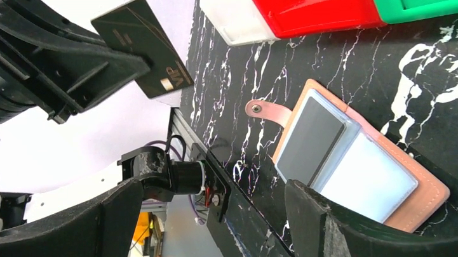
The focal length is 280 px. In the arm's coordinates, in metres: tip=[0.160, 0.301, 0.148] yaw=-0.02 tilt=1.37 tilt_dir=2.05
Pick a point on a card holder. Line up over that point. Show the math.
Card holder: pixel (428, 194)
Where the gripper would land: (367, 186)
Gap right in the image ≈ 0.040 m
Gap up in the image ≈ -0.006 m
Image right, in the arm's axes = (cos(yaw), sin(yaw)) = (cos(-0.02), sin(-0.02)) = (1.000, -0.020)
Image up, in the arm's axes = (-sin(yaw), cos(yaw)) = (0.020, 1.000)
Move = gap right × image right + gap up × image up = 0.040 × (1.000, -0.020) + (-0.006) × (0.020, 1.000) = (0.040, -0.007) m
Goal = tip + move = (0.160, 0.301) + (0.040, -0.007) = (0.200, 0.294) m
Length of the move = √(0.040² + (-0.007)²) = 0.041 m
Lined up to begin with (within 0.02 m)? 0.041 ≥ 0.02, so no
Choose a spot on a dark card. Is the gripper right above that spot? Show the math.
Dark card: pixel (129, 28)
Where the gripper would land: (367, 186)
Gap right in the image ≈ -0.076 m
Gap up in the image ≈ 0.128 m
Image right, in the arm's axes = (cos(yaw), sin(yaw)) = (cos(-0.02), sin(-0.02)) = (1.000, -0.020)
Image up, in the arm's axes = (-sin(yaw), cos(yaw)) = (0.020, 1.000)
Move = gap right × image right + gap up × image up = -0.076 × (1.000, -0.020) + 0.128 × (0.020, 1.000) = (-0.073, 0.130) m
Goal = tip + move = (0.160, 0.301) + (-0.073, 0.130) = (0.087, 0.431) m
Length of the move = √((-0.073)² + 0.130²) = 0.149 m
Lined up (within 0.02 m)? 0.149 ≥ 0.02, so no
